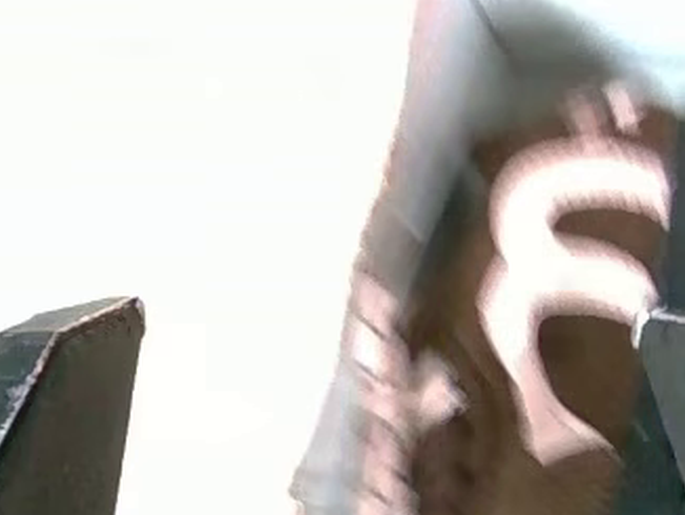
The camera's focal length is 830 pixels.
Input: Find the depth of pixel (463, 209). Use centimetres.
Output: 16.7
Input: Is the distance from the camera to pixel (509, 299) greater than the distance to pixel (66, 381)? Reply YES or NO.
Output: YES
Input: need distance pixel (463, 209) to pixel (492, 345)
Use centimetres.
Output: 2.9
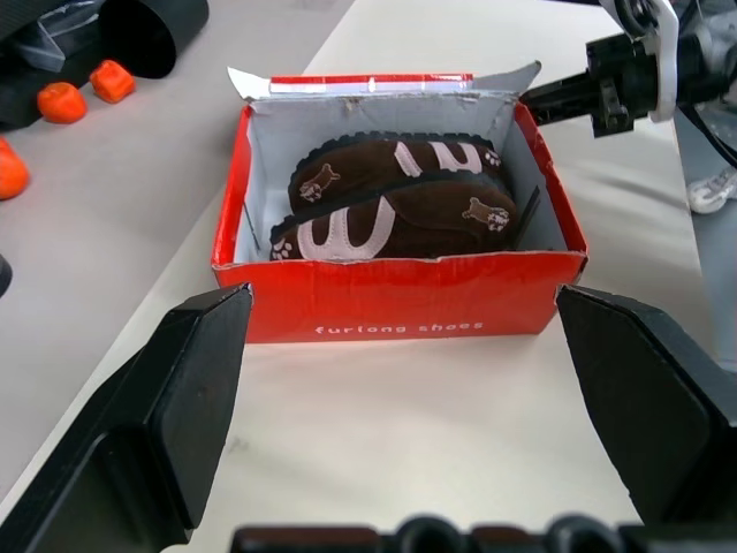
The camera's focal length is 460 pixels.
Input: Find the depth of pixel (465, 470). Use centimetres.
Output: 24.3
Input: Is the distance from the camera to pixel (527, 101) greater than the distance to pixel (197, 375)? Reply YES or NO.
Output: YES
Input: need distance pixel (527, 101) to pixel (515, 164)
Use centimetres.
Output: 6.2
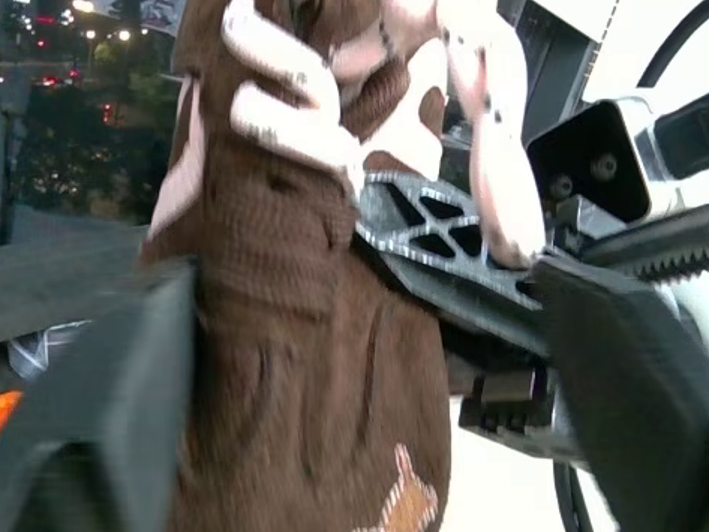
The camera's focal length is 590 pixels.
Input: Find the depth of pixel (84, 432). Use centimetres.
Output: 6.1
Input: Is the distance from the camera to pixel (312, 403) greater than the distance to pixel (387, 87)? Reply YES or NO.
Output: NO
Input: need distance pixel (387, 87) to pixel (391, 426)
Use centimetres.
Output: 6.9
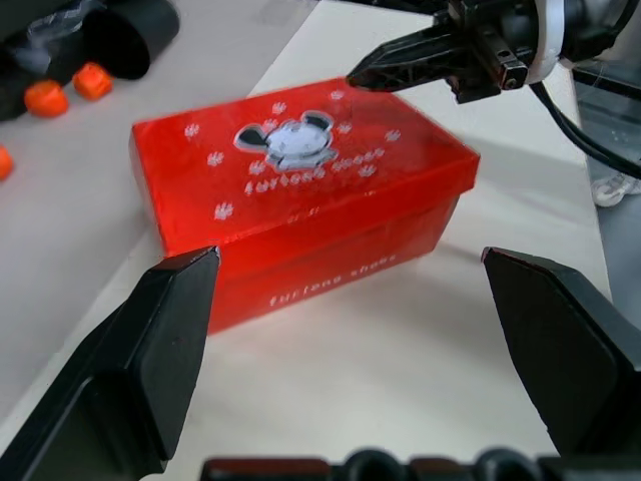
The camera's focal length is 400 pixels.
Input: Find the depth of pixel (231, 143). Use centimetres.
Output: 26.9
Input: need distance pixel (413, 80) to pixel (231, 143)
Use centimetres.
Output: 12.7
